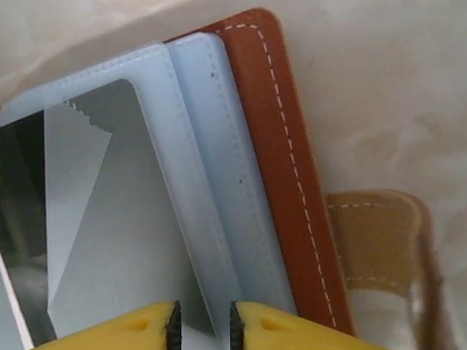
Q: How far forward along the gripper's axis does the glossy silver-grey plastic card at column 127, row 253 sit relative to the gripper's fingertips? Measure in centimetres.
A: Approximately 1.6 centimetres.
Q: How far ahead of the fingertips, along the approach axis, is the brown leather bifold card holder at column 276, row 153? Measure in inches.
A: Around 0.7 inches forward.
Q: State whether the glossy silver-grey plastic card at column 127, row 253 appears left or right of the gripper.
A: Left.
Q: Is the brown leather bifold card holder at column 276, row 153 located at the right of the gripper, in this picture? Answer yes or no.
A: Yes.
